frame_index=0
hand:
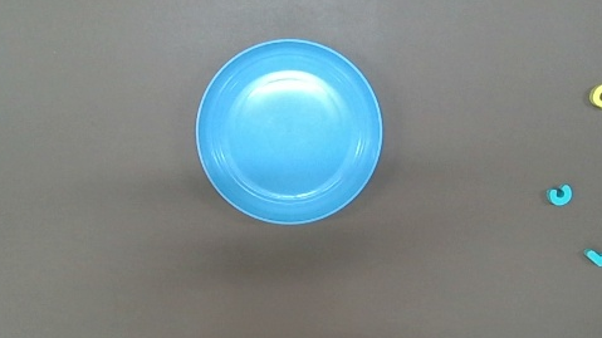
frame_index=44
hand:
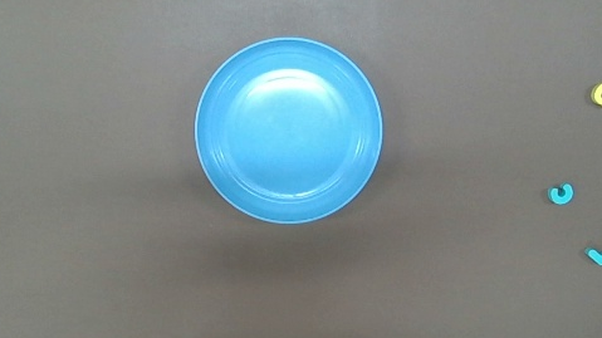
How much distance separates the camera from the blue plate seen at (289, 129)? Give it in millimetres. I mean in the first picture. 539
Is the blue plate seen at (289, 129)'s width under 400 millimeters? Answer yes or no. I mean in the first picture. yes
